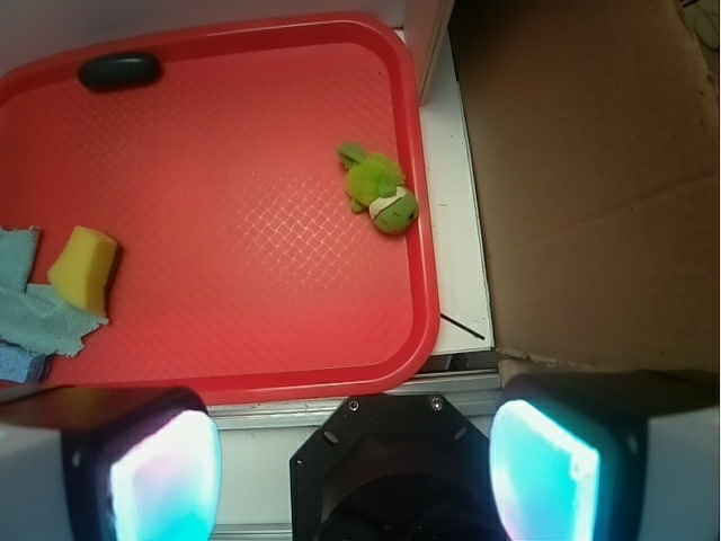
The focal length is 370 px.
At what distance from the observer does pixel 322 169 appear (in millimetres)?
295

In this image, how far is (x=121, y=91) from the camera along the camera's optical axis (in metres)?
0.303

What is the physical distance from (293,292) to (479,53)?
0.218 meters

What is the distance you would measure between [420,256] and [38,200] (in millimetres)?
322

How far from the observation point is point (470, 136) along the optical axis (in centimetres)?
29.1

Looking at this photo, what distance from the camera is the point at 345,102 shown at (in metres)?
0.299

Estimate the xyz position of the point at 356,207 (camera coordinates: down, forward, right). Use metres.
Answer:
(-0.052, 0.286, 0.011)

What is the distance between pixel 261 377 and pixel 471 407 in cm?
16.1

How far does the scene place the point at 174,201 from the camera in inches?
11.61

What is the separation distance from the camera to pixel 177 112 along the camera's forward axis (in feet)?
0.988

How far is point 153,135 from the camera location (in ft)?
0.984

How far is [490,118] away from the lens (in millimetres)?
250

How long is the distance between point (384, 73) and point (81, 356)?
1.103ft

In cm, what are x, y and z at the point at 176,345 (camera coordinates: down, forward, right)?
(5.4, 28.5, -12.9)

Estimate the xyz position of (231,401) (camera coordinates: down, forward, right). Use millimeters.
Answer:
(93, 273, -82)

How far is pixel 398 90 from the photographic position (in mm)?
288

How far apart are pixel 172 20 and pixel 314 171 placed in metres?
0.168

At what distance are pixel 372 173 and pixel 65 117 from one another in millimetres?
273
